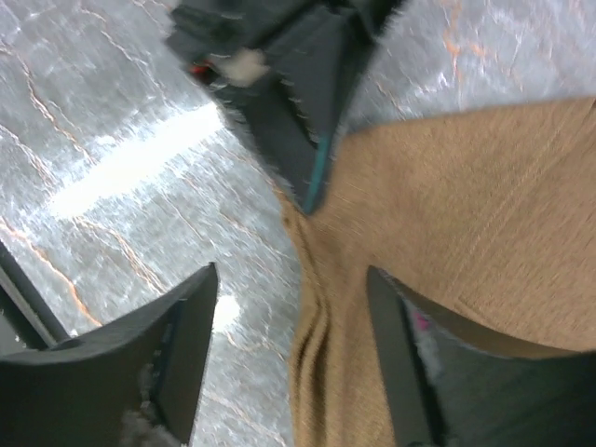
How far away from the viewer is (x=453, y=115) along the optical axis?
22.9cm

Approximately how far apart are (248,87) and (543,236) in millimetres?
223

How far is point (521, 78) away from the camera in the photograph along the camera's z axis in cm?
23.0

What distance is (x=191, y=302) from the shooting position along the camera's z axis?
0.112 meters

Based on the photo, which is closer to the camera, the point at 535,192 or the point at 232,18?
the point at 232,18

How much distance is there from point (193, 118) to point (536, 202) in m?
0.227

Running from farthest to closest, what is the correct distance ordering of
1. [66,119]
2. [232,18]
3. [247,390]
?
[247,390] → [66,119] → [232,18]

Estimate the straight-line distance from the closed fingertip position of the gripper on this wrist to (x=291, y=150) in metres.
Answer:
0.053

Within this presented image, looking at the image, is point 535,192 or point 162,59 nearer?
point 162,59

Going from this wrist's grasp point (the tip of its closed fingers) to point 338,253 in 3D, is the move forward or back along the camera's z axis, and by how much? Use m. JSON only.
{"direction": "forward", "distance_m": 0.077}

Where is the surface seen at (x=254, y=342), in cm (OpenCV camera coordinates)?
(-2.7, 7.5, 23.3)

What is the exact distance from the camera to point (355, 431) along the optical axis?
23.6 centimetres

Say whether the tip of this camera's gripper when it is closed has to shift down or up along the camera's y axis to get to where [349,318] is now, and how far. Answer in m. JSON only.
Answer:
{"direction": "down", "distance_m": 0.037}

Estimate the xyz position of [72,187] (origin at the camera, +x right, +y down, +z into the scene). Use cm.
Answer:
(-13.4, -2.2, 21.6)

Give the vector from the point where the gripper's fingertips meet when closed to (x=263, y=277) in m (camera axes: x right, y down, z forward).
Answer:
(-0.019, 0.013, 0.081)

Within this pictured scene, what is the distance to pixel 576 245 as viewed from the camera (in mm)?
243

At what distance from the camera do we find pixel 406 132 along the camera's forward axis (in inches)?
8.97

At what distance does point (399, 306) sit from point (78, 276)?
201mm

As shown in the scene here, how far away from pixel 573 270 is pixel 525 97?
0.396 feet

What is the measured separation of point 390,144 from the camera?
227 millimetres

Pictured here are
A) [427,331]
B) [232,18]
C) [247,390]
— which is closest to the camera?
[427,331]

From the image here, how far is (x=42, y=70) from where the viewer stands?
0.209 meters

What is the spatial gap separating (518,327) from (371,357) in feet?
0.349

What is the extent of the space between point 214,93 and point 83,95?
0.449 feet

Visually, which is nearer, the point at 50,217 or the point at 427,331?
the point at 427,331

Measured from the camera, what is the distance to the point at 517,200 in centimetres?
23.7

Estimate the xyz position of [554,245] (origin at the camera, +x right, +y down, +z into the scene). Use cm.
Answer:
(17.4, 1.4, 24.2)
